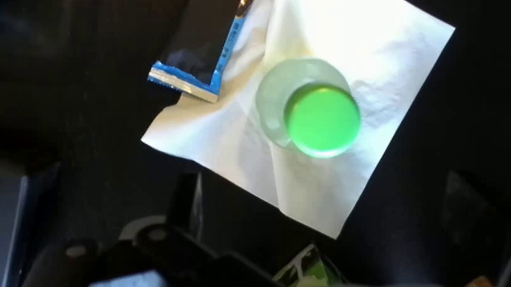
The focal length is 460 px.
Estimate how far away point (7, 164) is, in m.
0.29
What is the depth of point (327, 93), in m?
0.15
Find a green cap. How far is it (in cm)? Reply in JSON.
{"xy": [321, 111], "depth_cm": 15.4}
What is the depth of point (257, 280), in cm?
9.0
